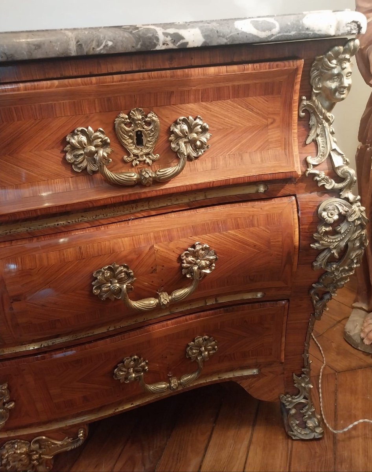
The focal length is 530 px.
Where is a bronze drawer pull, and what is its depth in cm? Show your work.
Position in the image: (127, 135)
Endpoints: (65, 155), (210, 136)
Size in pixels = sqrt((210 - 65)^2 + (155 - 136)^2) = 146 px
Actual size: about 22.0 cm
Depth = focal length * actual size / size in pixels = 530 * 22.0 / 146 = 79.9 cm
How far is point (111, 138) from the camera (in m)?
0.799
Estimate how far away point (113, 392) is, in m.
0.950
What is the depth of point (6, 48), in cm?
70.5
